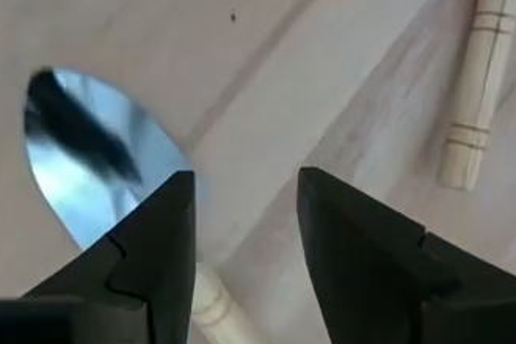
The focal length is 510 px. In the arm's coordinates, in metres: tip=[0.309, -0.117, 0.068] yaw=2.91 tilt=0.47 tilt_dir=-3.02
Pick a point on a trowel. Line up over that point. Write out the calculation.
Trowel: pixel (90, 148)
Spot straight below the gripper: (127, 113)
Gap right in the image ≈ -0.014 m
Gap up in the image ≈ -0.011 m
Image right, in the arm's axes = (cos(yaw), sin(yaw)) = (cos(2.91), sin(2.91)) = (-0.973, 0.230)
Image up, in the arm's axes = (-sin(yaw), cos(yaw)) = (-0.230, -0.973)
Move = gap right × image right + gap up × image up = -0.014 × (-0.973, 0.230) + (-0.011) × (-0.230, -0.973) = (0.016, 0.007) m
Target = tip + move = (0.309, -0.117) + (0.016, 0.007) = (0.325, -0.110) m
Length of the move = √(0.016² + 0.007²) = 0.017 m
Lined up before moving (within 0.02 m)? 0.017 < 0.02, so yes
